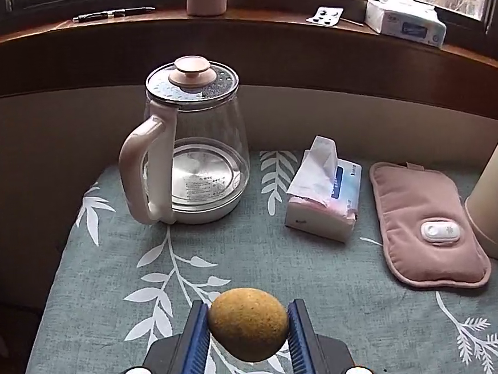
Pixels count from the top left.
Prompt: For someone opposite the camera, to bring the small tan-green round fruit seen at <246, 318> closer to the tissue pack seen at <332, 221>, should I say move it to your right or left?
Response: Left.

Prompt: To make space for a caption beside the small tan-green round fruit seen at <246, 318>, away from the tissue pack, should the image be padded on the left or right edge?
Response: Left.

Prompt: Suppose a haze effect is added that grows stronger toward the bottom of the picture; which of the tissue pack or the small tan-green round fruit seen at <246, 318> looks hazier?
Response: The small tan-green round fruit.

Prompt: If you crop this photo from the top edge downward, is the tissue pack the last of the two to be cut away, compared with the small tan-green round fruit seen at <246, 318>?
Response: No.

